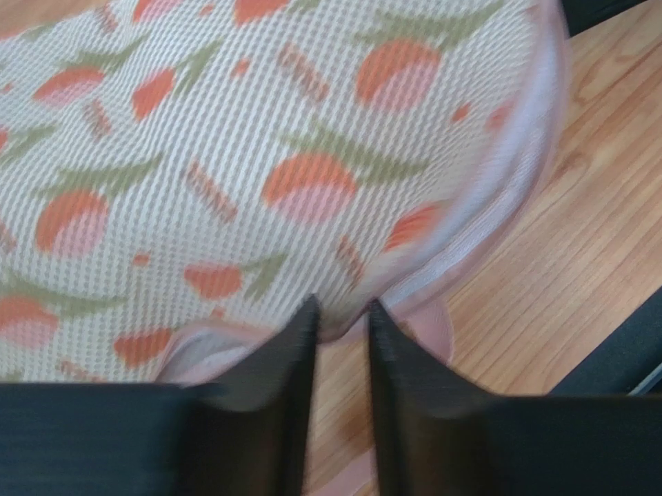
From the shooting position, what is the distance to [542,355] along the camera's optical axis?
0.175 metres

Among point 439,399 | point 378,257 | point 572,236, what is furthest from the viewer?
point 572,236

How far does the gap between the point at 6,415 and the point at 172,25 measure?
166mm

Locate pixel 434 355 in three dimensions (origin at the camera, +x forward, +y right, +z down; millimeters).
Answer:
(94, 22, 23)

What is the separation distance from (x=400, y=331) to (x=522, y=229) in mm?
91

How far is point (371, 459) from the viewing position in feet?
0.604

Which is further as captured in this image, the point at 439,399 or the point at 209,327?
the point at 209,327

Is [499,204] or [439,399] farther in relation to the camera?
[499,204]

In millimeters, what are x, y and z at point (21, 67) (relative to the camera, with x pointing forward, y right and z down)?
(191, -130, -76)

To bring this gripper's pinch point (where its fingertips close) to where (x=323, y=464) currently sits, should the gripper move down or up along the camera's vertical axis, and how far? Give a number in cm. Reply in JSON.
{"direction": "down", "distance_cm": 7.1}

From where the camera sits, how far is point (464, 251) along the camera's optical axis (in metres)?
0.147

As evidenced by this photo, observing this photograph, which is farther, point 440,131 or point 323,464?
point 323,464

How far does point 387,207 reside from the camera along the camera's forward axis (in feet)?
0.472

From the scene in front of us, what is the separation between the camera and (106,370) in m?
0.164

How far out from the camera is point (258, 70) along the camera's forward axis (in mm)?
148

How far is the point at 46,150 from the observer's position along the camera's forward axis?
171 millimetres

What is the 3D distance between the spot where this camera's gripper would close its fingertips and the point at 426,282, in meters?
0.029

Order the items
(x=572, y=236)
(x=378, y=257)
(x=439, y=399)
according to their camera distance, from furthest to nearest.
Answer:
(x=572, y=236) > (x=378, y=257) > (x=439, y=399)

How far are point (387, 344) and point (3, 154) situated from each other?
16.7 cm

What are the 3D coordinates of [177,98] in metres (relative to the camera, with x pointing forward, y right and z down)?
(0.156, -0.053, -0.052)

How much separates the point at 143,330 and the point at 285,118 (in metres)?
0.090

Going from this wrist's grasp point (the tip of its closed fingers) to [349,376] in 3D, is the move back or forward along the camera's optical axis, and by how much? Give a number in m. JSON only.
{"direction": "forward", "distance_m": 0.042}

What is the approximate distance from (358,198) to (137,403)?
4.31 inches

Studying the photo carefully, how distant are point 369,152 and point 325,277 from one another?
0.141 feet

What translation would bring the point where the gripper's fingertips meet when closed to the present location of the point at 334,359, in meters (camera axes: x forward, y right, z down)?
(0.044, -0.002, 0.028)

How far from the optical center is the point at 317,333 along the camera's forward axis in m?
0.142

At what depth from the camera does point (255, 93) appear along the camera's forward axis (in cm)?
14.8
